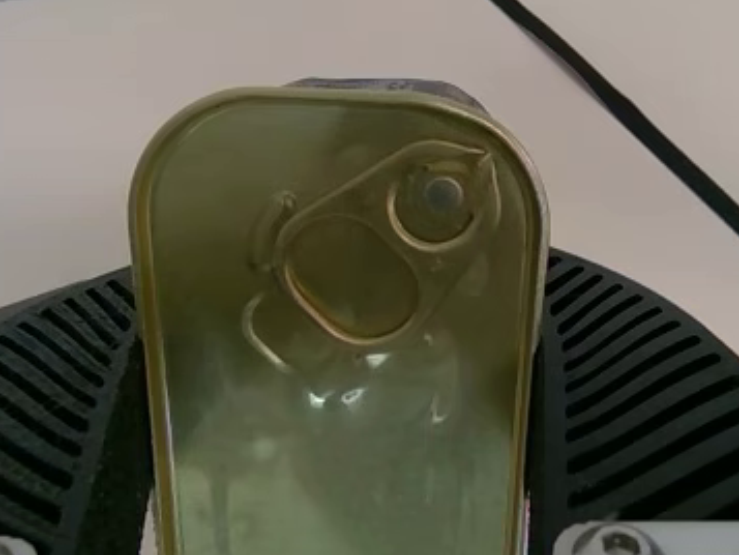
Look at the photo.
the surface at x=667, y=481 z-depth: 8 centimeters
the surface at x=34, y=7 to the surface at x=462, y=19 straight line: 28 centimeters
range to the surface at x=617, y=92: 56 centimeters
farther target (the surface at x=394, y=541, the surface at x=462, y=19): the surface at x=462, y=19
